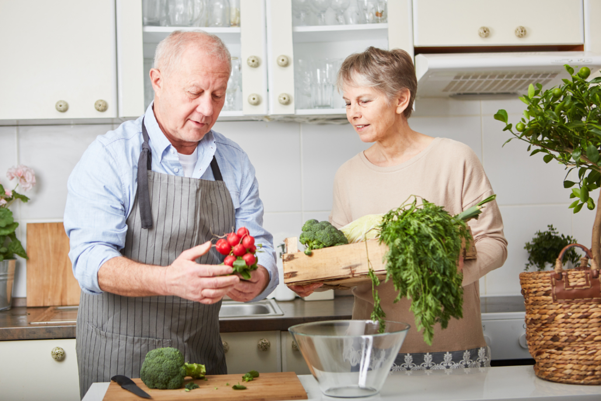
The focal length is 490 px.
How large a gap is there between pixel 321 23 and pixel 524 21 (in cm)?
83

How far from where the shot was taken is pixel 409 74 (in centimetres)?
150

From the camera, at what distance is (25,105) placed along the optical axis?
1.93 metres

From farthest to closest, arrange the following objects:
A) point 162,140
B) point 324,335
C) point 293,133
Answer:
point 293,133
point 162,140
point 324,335

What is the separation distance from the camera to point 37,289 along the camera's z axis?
7.06ft

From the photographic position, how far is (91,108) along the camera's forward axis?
77.0 inches

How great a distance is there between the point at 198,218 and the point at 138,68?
0.93 meters

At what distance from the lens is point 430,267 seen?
0.86m

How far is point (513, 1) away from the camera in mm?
2012

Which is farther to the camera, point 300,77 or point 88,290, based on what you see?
point 300,77

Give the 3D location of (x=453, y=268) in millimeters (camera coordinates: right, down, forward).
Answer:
(272, 121, 875)

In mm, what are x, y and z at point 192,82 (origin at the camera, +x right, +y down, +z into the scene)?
(-276, -302, 1251)

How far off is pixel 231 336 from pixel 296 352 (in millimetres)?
247

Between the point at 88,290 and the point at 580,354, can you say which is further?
the point at 88,290

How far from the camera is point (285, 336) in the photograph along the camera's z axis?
1820 millimetres

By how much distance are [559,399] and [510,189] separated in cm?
160

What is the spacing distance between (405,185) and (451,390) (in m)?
0.64

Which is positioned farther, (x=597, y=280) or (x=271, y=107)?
(x=271, y=107)

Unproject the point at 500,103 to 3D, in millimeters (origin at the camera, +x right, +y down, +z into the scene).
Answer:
(977, -475, 2393)

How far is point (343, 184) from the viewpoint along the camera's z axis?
62.8 inches

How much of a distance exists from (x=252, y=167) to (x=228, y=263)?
0.55 metres

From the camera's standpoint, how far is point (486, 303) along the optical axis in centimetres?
219

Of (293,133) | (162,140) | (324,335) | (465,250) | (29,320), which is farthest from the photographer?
(293,133)
